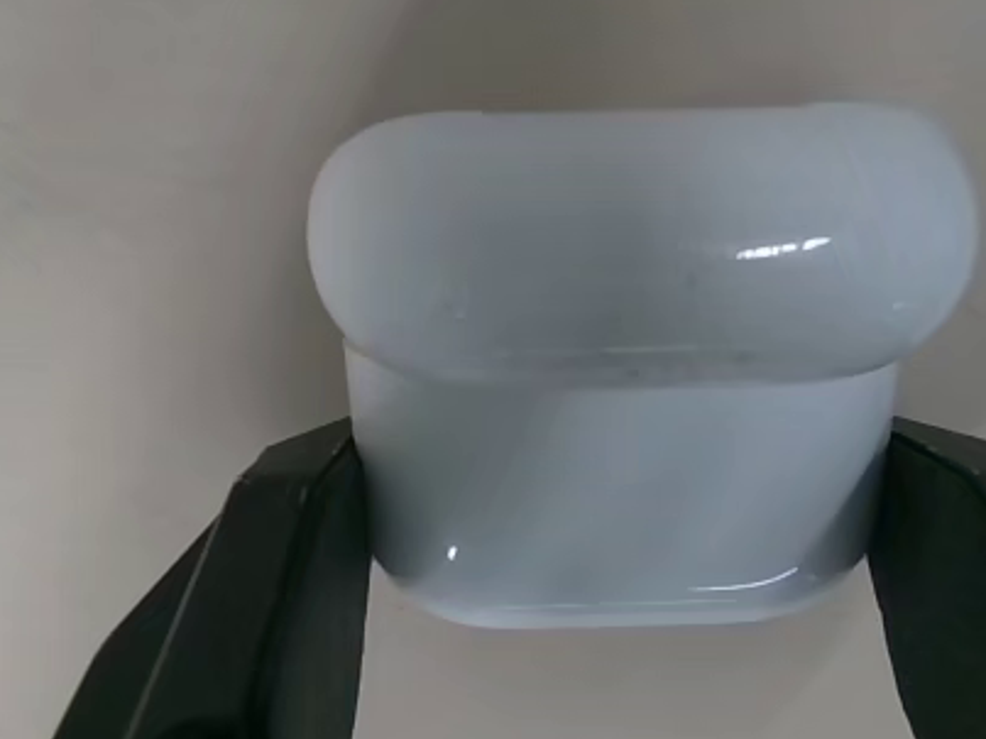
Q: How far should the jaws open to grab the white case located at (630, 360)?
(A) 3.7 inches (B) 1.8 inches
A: (B) 1.8 inches
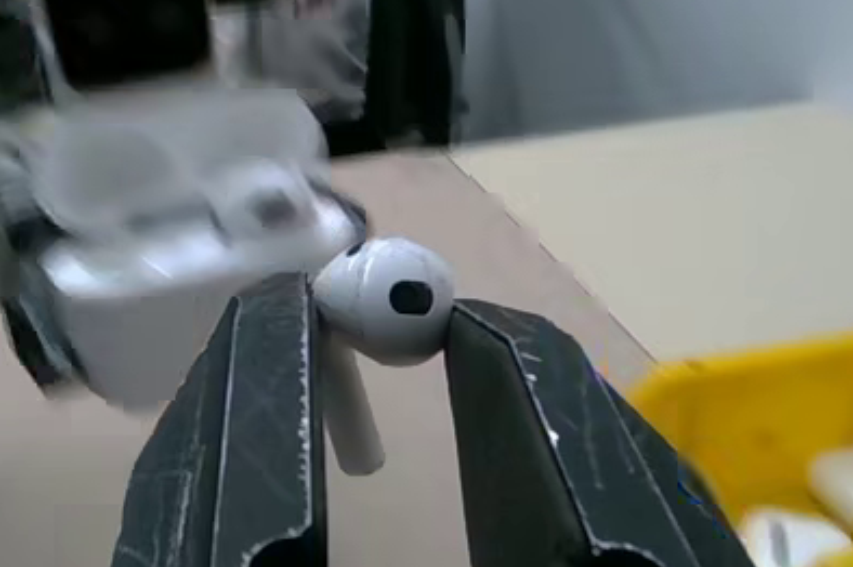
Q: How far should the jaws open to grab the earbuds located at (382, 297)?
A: 0.6 inches
